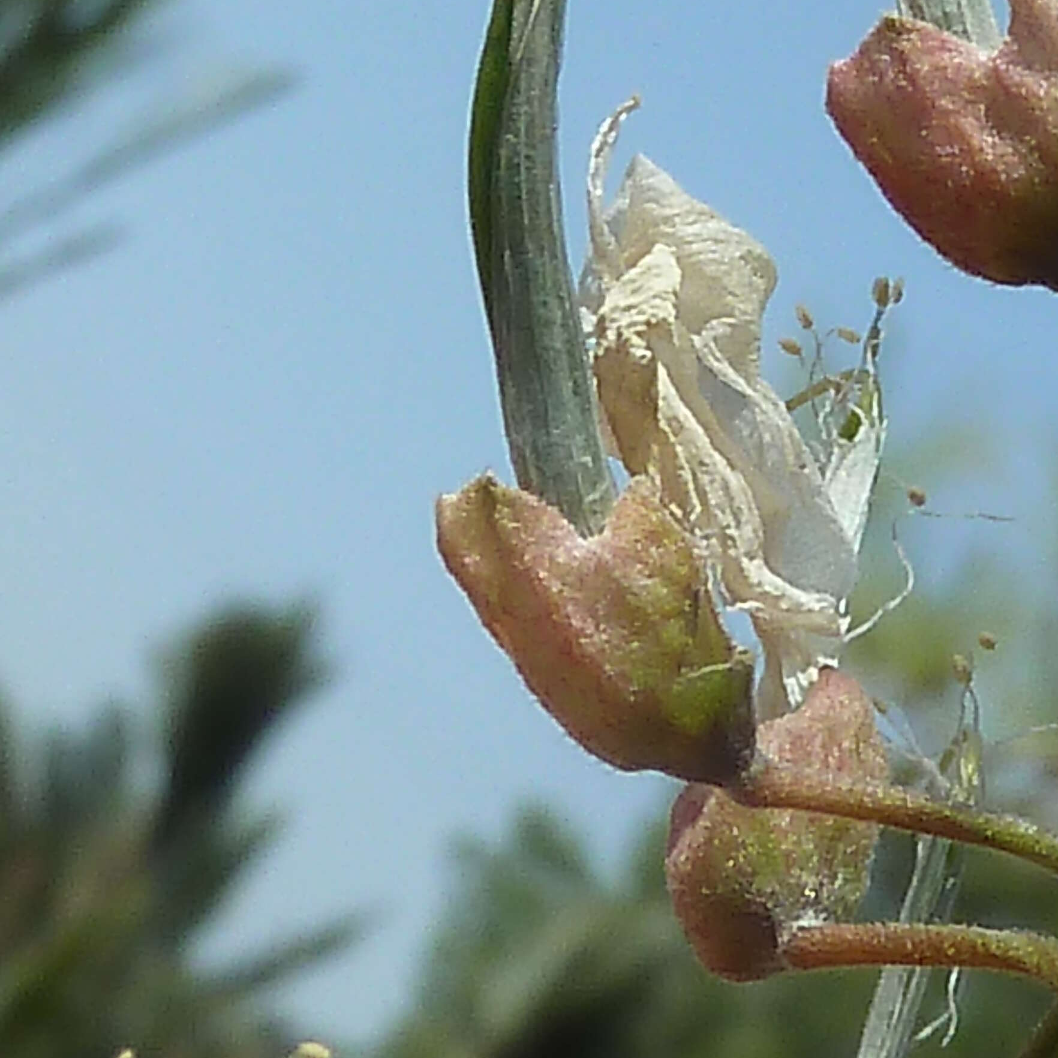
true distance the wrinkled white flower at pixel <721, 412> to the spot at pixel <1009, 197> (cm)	0.9
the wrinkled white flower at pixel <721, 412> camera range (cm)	10.2
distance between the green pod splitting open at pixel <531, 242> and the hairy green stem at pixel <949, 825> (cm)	1.5
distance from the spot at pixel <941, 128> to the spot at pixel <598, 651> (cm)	1.3
